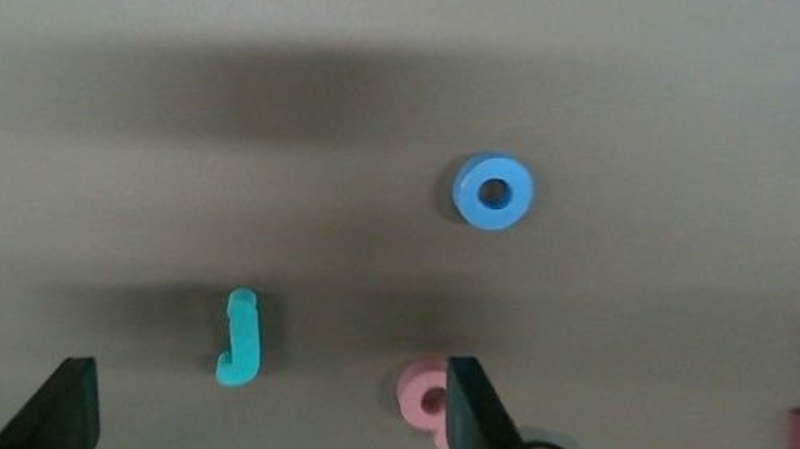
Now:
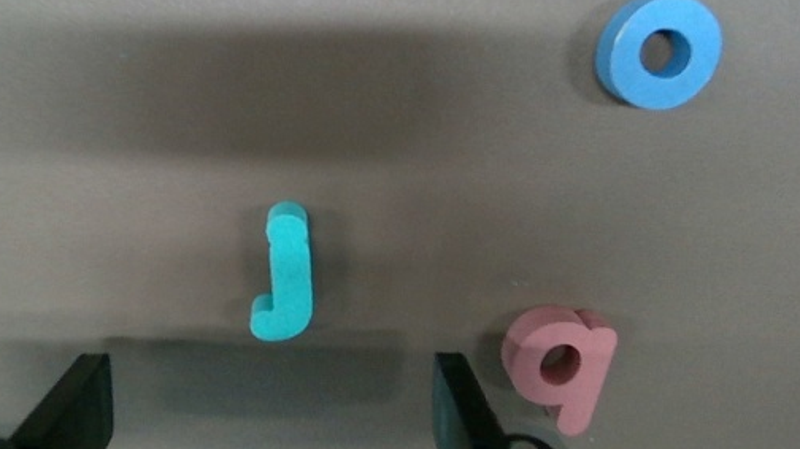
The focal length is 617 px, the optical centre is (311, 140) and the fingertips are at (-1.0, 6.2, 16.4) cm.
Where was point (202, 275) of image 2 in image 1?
[182, 338]
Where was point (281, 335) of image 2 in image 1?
[238, 381]
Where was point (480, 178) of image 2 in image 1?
[375, 270]
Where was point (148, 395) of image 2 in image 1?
[127, 425]
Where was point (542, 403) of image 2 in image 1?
[423, 427]
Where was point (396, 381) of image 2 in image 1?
[321, 414]
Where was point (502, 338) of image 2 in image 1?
[396, 381]
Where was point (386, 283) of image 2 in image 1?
[312, 344]
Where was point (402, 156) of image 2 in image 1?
[322, 257]
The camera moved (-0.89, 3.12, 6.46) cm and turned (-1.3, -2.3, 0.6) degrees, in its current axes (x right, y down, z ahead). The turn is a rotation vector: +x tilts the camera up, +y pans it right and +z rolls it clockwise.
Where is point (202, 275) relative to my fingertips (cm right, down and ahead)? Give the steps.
Same point in image 1: (182, 338)
Lens distortion: small
With the camera's turn undone = (182, 338) rotated by (1.3, 2.3, -0.6) degrees = (210, 322)
Parallax in y = 322 − 275 = 47 px
Pixels from centre = 322 − 140 = 182 px
Depth = (focal length × move down − pixels from centre × move ahead) ÷ parallax = (617 × 3.12 − 182 × 6.46) ÷ 47 = (1925.04 − 1175.72) ÷ 47 = 749.32 ÷ 47 = 15.9 cm
Right of the camera = (x − centre x) × depth ÷ focal length = (202 − 311) × 15.9 ÷ 617 = -2.8 cm
Down from the camera = (y − centre y) × depth ÷ focal length = (275 − 140) × 15.9 ÷ 617 = 3.5 cm
Offset = (right, down, depth) − fingertips = (-2.8, 3.5, 15.9) − (-1.0, 6.2, 16.4) = (-1.8, -2.7, -0.5) cm
Between the fingers? no
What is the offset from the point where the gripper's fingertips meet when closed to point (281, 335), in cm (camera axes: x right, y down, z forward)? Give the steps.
Same point in image 1: (238, 381)
Lens distortion: small, but there's too little parallax to triangulate reliably
Depth by eye ≈ 14.8 cm
Right of the camera = (x − centre x) × depth ÷ focal length = (281 − 311) × 14.8 ÷ 617 = -0.7 cm
Down from the camera = (y − centre y) × depth ÷ focal length = (335 − 140) × 14.8 ÷ 617 = 4.7 cm
Offset = (right, down, depth) − fingertips = (-0.7, 4.7, 14.8) − (-1.0, 6.2, 16.4) = (0.3, -1.5, -1.6) cm
Between the fingers? maybe
